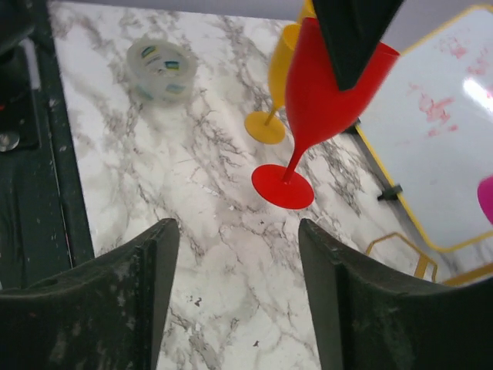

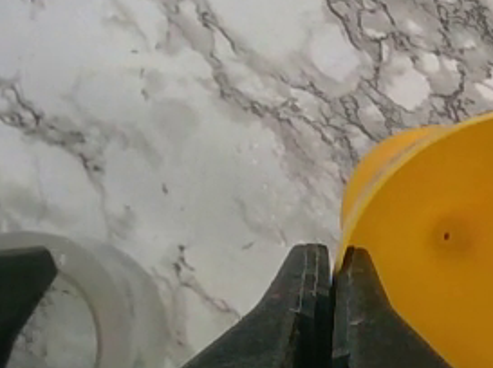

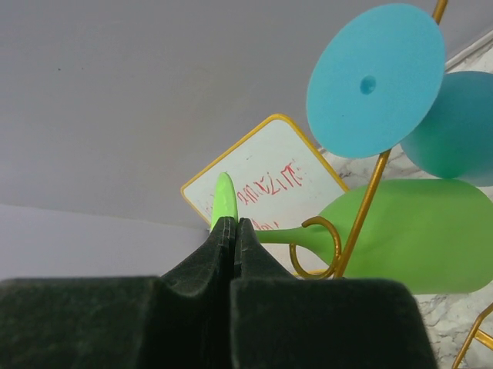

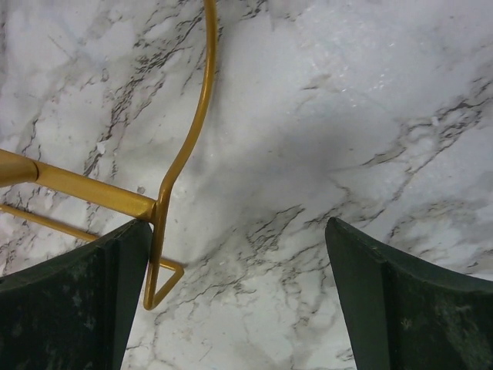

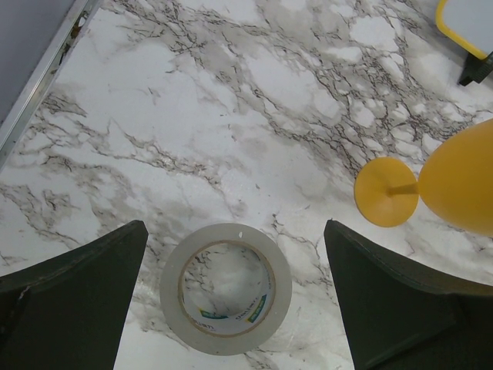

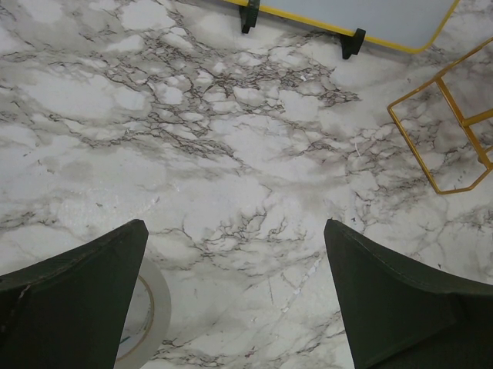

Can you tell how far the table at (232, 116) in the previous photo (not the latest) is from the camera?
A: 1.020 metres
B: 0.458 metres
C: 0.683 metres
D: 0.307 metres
D
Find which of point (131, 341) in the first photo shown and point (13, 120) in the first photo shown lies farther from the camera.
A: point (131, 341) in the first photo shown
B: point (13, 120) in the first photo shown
B
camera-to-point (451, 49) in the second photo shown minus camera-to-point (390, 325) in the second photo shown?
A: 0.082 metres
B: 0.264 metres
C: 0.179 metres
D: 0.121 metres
B
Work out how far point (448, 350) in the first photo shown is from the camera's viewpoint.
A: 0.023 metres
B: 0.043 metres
B
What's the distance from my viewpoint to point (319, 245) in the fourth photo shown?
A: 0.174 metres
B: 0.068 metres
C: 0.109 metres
A
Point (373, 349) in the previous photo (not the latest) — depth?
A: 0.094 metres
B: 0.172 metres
A
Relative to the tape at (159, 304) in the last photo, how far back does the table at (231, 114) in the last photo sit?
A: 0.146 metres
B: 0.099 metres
B
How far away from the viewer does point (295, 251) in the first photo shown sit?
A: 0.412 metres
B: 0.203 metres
A
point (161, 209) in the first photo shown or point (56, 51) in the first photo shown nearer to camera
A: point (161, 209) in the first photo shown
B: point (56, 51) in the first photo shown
A
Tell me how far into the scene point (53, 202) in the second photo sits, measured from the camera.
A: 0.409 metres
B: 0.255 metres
A
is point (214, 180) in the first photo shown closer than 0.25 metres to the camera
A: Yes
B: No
B
